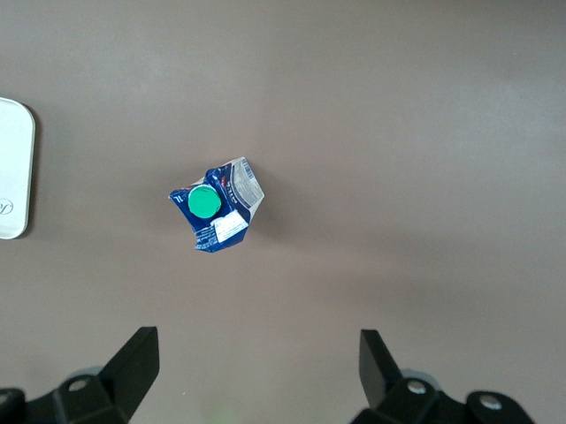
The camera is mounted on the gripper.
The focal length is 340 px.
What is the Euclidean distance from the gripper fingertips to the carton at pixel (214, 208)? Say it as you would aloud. Nineteen centimetres
